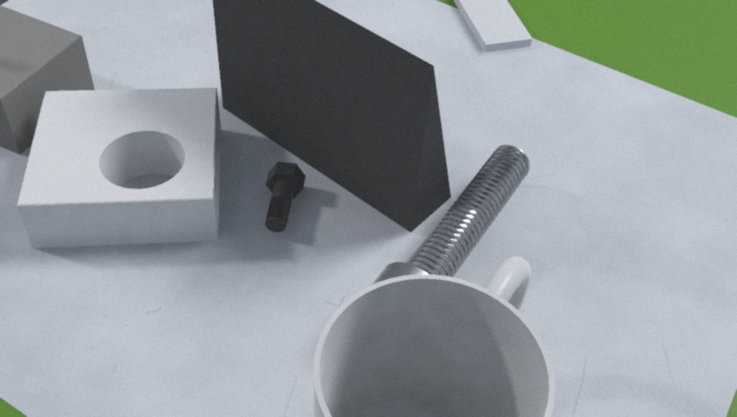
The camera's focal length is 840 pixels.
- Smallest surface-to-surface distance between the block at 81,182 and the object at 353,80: 1.2cm
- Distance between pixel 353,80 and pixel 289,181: 6.3cm
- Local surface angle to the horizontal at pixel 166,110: 0°
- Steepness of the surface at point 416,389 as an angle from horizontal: 84°
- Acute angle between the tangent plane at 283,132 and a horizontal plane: 90°
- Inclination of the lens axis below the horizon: 47°
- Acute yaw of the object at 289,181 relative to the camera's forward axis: 2°
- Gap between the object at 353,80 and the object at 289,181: 1.2cm
